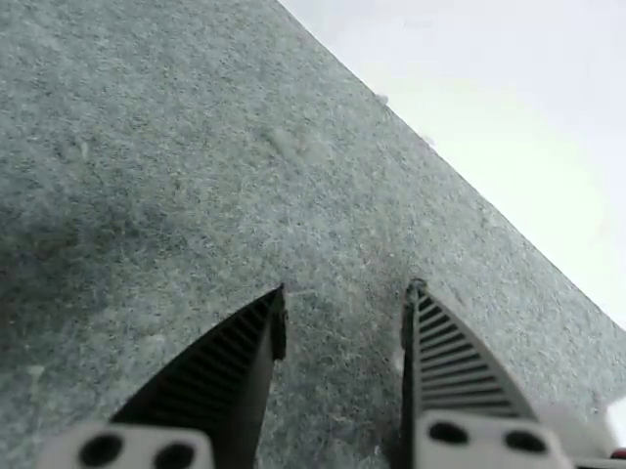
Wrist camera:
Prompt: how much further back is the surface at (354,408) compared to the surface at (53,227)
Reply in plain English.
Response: 4.3 centimetres more distance.

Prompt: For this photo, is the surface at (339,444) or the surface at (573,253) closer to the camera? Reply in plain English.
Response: I'd say the surface at (339,444).

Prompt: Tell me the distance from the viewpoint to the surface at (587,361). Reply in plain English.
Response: Its depth is about 39.7 centimetres.

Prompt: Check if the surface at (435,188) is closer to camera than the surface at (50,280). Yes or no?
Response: No

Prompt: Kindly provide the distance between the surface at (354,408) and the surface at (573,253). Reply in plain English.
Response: Approximately 33.5 centimetres.

